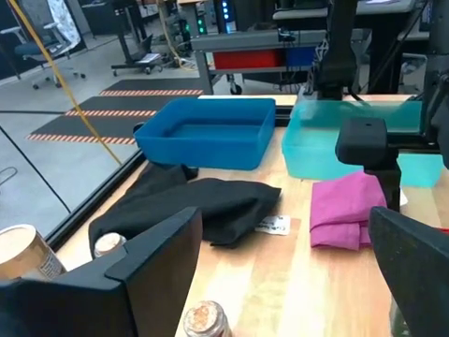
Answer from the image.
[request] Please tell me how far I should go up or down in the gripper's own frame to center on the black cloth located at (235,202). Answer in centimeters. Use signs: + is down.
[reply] 12.8
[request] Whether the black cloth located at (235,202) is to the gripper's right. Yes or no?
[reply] No.
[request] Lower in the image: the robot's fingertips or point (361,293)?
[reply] Point (361,293).
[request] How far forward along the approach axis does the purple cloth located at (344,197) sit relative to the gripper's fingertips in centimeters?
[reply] 28.8
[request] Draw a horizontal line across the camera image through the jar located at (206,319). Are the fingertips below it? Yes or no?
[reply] No.
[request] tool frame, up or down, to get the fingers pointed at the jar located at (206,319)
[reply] down
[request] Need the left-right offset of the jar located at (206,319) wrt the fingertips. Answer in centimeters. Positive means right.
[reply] -5.6
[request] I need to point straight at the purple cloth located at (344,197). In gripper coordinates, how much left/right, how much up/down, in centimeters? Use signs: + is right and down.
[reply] (11.3, 12.2)
